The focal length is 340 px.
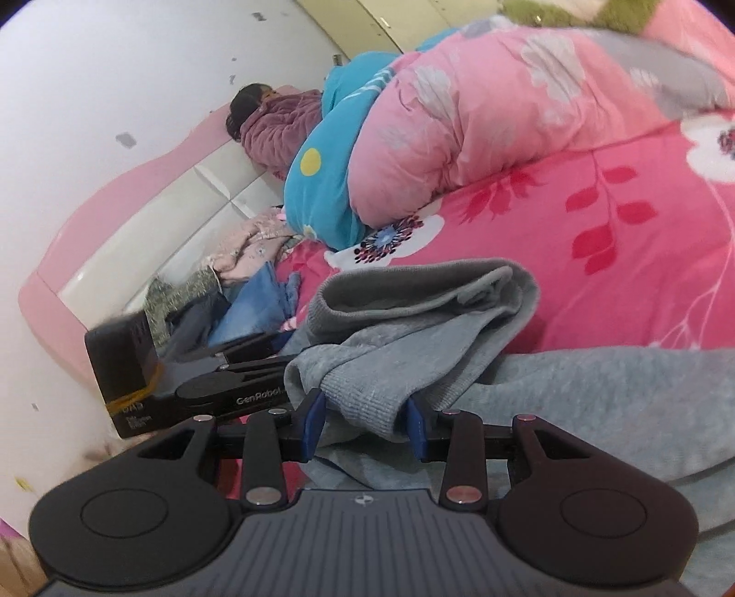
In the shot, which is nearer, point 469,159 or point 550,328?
point 550,328

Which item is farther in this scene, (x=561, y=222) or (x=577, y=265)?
(x=561, y=222)

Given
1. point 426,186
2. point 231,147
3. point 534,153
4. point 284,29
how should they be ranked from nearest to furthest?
point 534,153 < point 426,186 < point 231,147 < point 284,29

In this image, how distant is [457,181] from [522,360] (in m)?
0.417

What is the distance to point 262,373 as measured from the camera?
0.663 feet

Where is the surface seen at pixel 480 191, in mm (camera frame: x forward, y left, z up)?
(477, -176, 186)

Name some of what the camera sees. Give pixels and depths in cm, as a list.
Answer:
- grey sweater [597,404]: 14.0 cm
- maroon jacket [276,133]: 92.7 cm
- pink headboard [115,239]: 81.7 cm

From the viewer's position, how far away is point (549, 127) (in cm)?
36.9

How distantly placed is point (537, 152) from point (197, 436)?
0.517m

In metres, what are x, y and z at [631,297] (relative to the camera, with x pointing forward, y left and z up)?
(0.204, -0.204, 0.013)

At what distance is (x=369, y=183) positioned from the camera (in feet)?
1.731

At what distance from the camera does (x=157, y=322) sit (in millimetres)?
753

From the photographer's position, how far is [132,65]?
0.886 metres

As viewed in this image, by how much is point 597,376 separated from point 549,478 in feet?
0.400

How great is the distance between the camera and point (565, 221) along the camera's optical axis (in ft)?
1.050

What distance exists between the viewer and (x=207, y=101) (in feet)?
3.740

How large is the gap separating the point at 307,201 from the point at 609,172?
531 millimetres

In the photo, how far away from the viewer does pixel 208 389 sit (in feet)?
0.620
